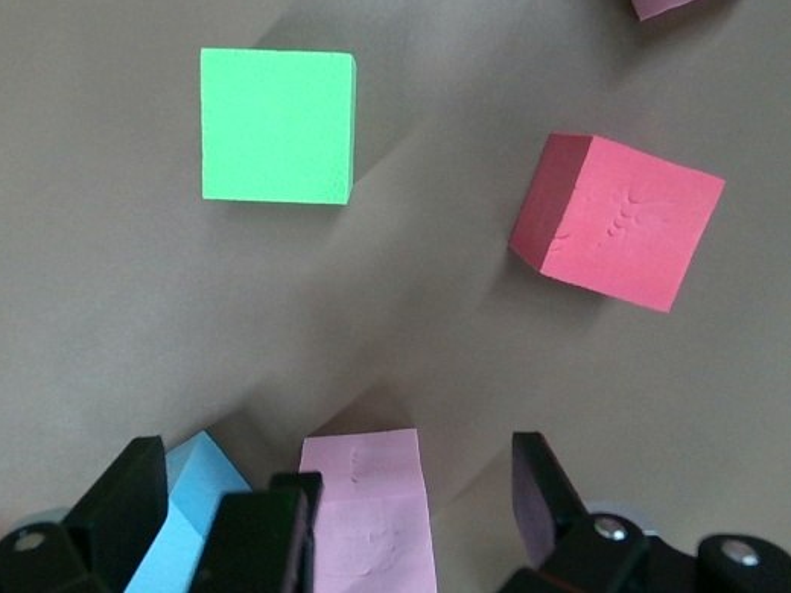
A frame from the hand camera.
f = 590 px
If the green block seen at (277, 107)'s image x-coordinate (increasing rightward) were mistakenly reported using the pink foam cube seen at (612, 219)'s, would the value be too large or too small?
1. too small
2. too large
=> 2
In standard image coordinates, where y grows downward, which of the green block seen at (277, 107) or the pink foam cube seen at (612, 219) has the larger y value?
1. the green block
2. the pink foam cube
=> 2
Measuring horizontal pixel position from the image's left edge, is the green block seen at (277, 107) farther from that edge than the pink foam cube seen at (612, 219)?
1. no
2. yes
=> 1
